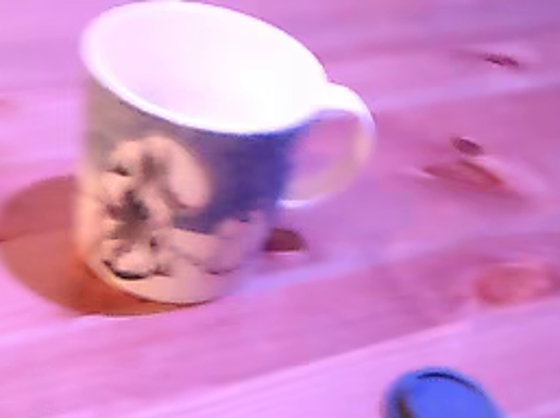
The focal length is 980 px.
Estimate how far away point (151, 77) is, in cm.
37.5
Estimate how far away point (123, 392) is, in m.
0.331
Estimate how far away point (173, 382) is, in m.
0.338
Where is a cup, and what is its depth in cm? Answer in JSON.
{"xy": [205, 96], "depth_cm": 38.3}
